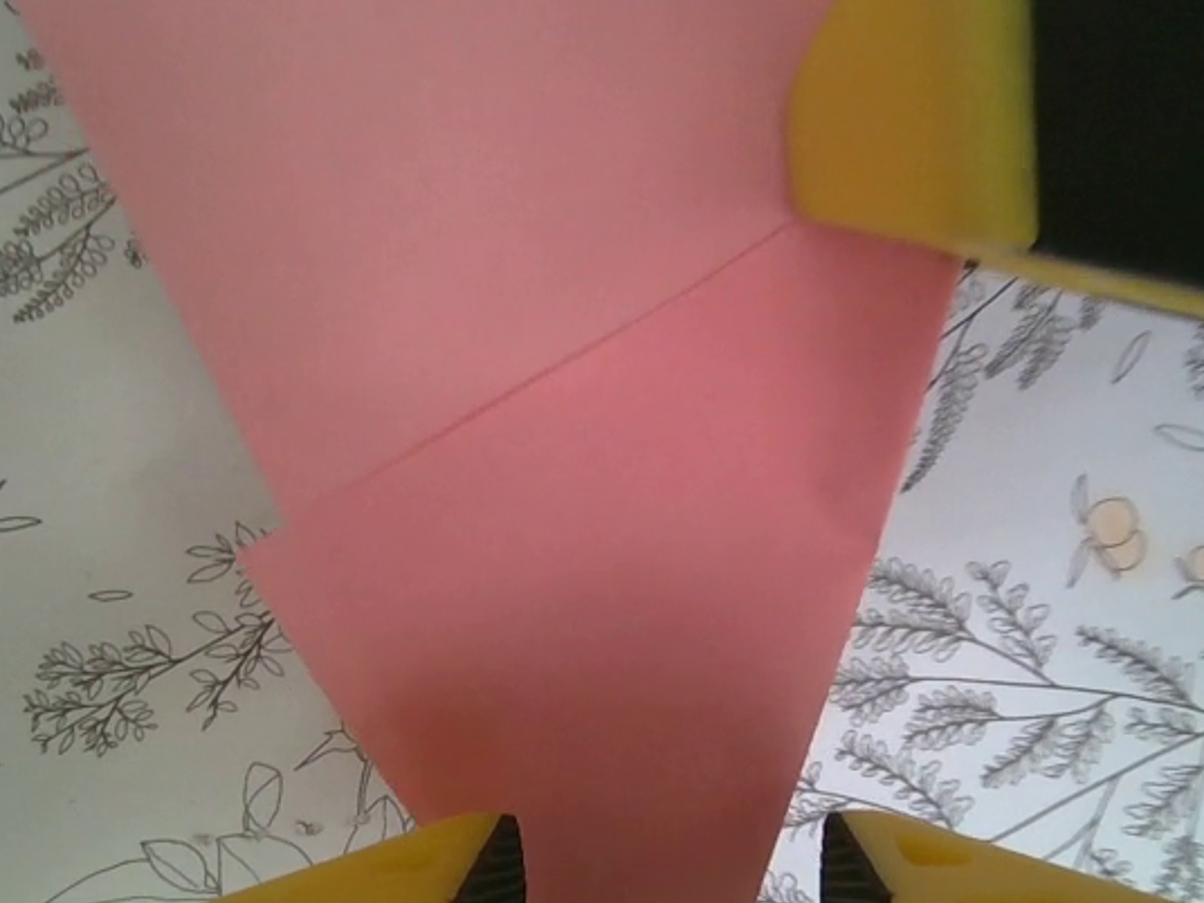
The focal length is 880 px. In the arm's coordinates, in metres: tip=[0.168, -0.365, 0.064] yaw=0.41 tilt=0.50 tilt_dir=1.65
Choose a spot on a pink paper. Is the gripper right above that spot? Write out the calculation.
Pink paper: pixel (571, 618)
Going straight down, the gripper lands at: (622, 752)
Error right in the image ≈ -0.008 m
Error up in the image ≈ 0.021 m
Image right, in the arm's axes = (cos(yaw), sin(yaw)) = (cos(0.41), sin(0.41)) = (0.917, 0.399)
Image up, in the arm's axes = (-sin(yaw), cos(yaw)) = (-0.399, 0.917)
Move = error right × image right + error up × image up = -0.008 × (0.917, 0.399) + 0.021 × (-0.399, 0.917) = (-0.016, 0.016) m
New position = tip + move = (0.168, -0.365) + (-0.016, 0.016) = (0.152, -0.349) m
Distance to move = √((-0.016)² + 0.016²) = 0.023 m
Lined up (within 0.02 m)? 0.023 ≥ 0.02, so no
